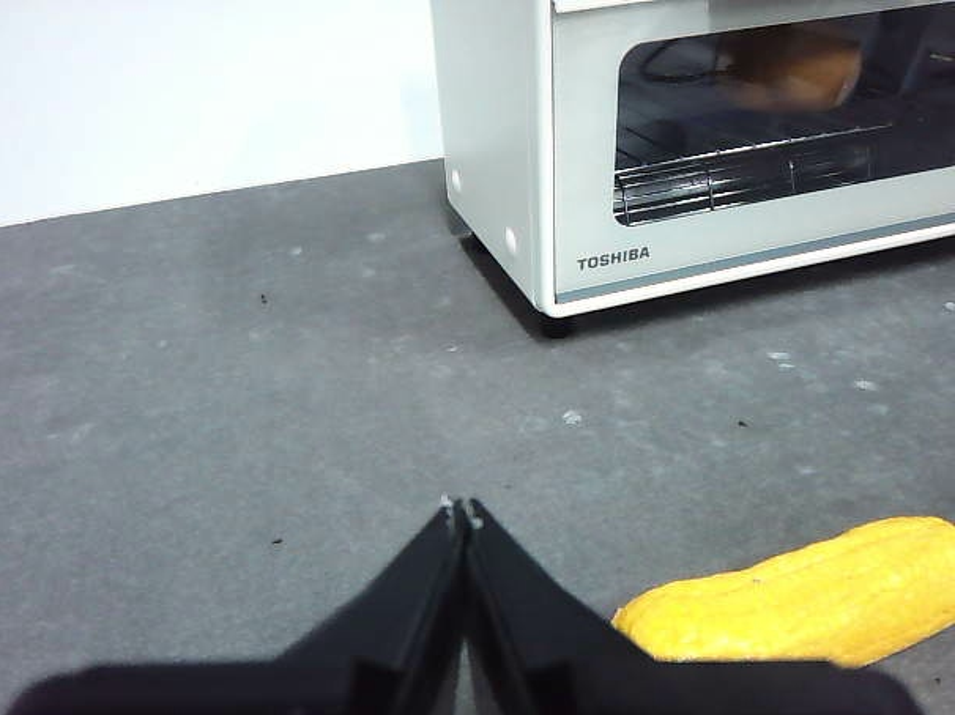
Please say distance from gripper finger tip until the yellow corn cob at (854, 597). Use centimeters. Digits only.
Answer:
14.0
